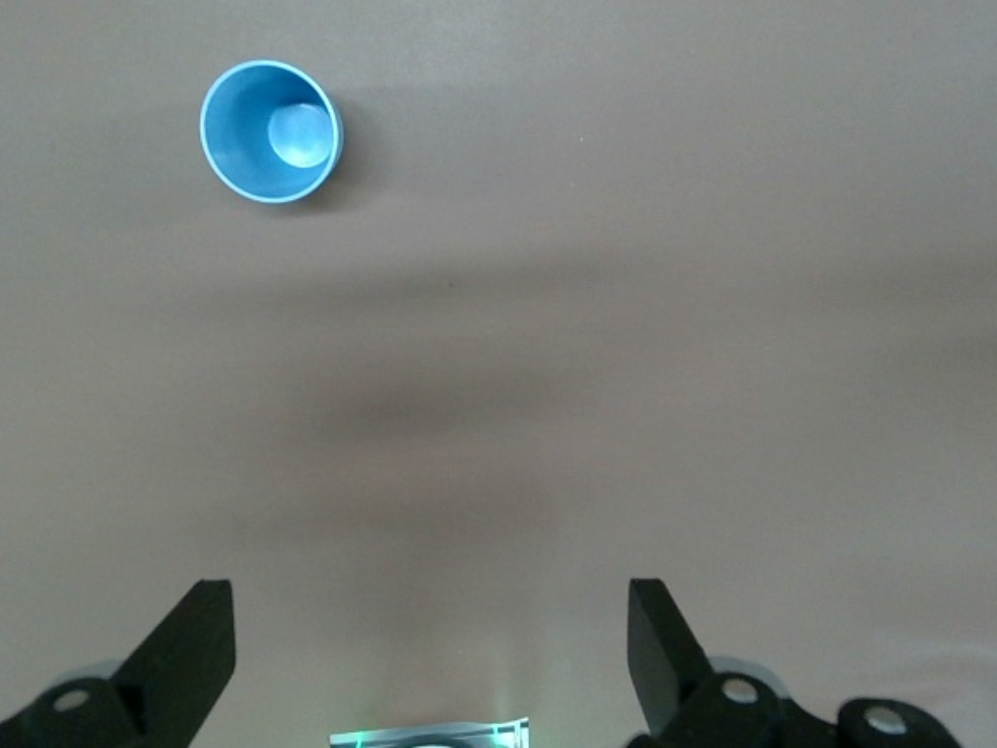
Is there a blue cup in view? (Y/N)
Y.
